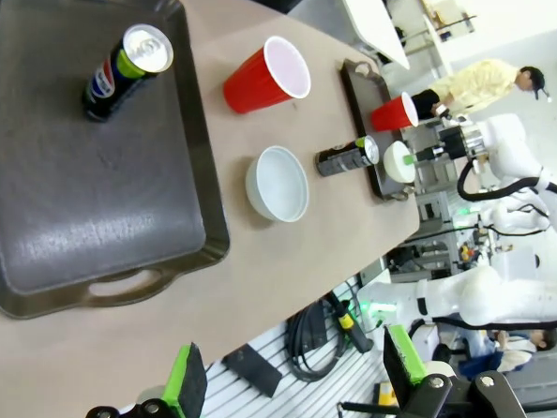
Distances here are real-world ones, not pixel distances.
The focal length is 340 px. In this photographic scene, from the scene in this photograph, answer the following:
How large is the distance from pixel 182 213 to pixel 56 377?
9.62 inches

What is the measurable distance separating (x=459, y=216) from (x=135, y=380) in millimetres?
3005

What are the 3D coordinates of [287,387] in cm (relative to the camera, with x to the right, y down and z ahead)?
(2.2, 40.3, 69.7)

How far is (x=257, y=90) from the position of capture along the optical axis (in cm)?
45.3

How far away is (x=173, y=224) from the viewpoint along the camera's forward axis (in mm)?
398

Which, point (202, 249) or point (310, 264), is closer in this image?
point (202, 249)

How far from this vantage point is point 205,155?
1.404 feet

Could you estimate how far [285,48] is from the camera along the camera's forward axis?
452 millimetres

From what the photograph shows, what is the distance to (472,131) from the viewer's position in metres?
0.74

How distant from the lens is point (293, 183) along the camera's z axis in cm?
54.5

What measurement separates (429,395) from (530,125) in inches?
216.70

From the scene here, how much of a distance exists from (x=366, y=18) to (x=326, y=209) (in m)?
0.96

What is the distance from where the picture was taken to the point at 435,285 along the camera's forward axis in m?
0.94

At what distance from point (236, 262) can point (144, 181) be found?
17.3 centimetres

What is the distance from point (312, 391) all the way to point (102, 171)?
0.71 metres

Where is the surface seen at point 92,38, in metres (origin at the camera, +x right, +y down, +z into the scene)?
(-0.230, -0.213, 0.342)

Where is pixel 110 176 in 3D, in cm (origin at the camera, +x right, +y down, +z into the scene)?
(-18.5, -3.6, 34.2)

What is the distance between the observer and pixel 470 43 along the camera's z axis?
12.472 ft

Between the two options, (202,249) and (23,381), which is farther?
(202,249)

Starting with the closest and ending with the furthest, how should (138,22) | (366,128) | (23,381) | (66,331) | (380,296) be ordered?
(23,381)
(66,331)
(138,22)
(366,128)
(380,296)

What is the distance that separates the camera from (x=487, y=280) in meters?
0.81

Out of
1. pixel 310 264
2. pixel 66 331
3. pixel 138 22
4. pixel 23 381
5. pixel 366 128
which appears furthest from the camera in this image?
pixel 366 128

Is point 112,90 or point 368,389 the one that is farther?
point 368,389
